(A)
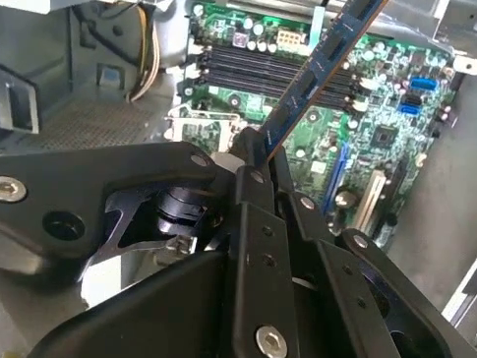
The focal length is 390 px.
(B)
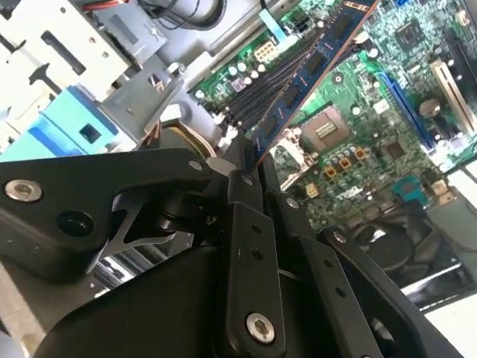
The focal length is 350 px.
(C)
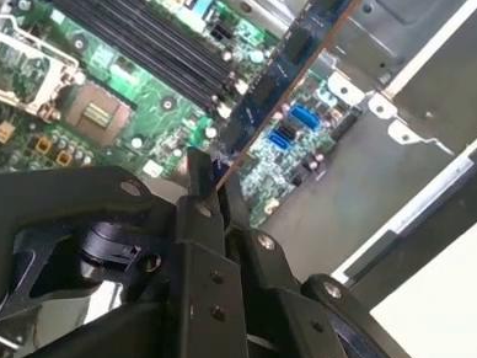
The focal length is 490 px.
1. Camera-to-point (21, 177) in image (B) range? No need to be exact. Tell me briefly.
7 centimeters, roughly.
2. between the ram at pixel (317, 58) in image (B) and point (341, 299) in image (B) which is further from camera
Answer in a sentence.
I'd go with the ram at pixel (317, 58) in image (B).
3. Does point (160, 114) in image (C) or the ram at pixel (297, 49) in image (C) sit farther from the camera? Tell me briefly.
Looks like point (160, 114) in image (C).
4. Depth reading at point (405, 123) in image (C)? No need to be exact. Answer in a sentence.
I'd say 22 centimeters.
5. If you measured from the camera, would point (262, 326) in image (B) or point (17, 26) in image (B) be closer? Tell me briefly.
Closer: point (262, 326) in image (B)
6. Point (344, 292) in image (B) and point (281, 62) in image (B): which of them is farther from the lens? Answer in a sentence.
It would be point (281, 62) in image (B).
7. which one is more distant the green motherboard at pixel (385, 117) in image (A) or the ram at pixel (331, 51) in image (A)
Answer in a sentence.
I'd go with the green motherboard.
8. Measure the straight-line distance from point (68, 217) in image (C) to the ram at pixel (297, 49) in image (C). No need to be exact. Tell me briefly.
Looks like 9 centimeters.
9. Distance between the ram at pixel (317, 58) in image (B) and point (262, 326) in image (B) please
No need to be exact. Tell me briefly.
Roughly 11 centimeters.
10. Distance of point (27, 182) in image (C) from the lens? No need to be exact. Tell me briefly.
Somewhere near 9 centimeters.
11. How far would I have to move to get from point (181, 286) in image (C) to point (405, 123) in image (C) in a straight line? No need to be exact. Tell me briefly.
Somewhere around 16 centimeters.
